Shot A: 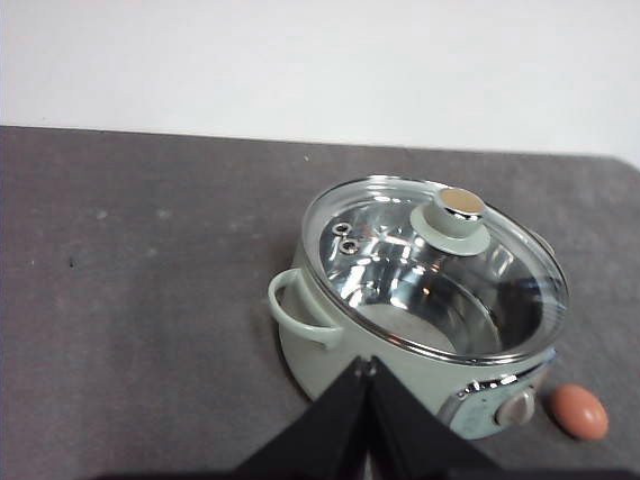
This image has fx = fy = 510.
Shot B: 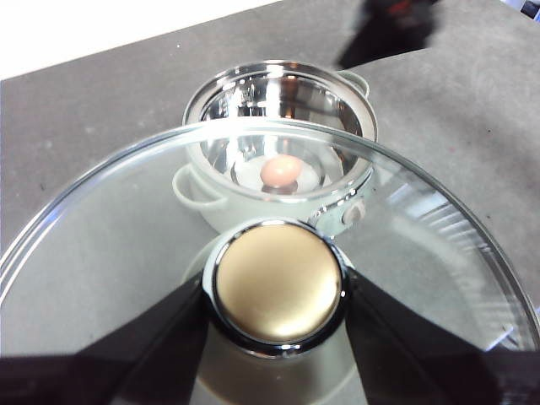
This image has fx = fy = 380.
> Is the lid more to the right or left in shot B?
left
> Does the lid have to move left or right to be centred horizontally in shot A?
left
